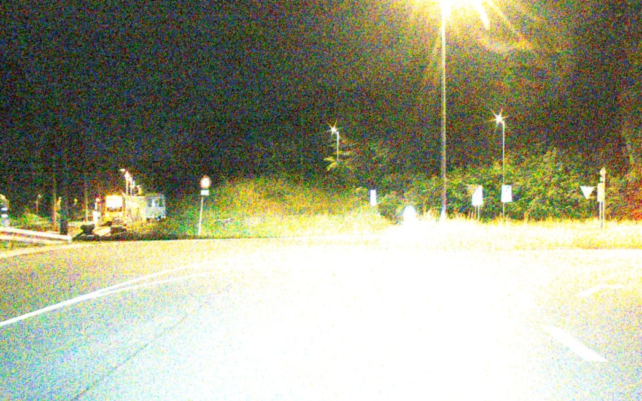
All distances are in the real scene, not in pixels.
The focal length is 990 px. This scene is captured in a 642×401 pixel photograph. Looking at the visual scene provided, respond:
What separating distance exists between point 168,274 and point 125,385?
42.4ft

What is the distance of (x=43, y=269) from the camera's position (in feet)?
69.1

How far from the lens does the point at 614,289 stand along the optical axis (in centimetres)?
2173

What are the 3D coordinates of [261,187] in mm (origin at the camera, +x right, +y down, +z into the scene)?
(-3092, -604, 51838)

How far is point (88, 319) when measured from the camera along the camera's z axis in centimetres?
1311

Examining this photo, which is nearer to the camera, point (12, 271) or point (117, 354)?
point (117, 354)

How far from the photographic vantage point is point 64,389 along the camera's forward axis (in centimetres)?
820

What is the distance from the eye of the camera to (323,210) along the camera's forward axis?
181ft

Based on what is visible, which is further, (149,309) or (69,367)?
(149,309)

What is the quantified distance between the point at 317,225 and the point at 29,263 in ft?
99.6

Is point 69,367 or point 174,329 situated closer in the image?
point 69,367

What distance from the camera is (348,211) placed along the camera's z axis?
5846 centimetres

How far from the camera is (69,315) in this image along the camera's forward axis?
13.5 metres

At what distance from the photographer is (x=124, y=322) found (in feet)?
42.5

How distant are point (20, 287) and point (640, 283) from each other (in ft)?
48.4

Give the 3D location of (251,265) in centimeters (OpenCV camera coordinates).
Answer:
(-176, 157, 2535)

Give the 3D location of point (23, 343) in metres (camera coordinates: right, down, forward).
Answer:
(-3.19, 1.47, 10.82)

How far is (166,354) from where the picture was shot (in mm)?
10240

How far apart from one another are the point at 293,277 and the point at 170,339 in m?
9.96

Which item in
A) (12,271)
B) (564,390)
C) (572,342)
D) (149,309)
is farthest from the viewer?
(12,271)

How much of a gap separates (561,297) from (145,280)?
804cm

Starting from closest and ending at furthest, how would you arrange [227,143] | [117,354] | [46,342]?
[117,354] < [46,342] < [227,143]

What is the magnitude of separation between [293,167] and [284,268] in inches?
1758
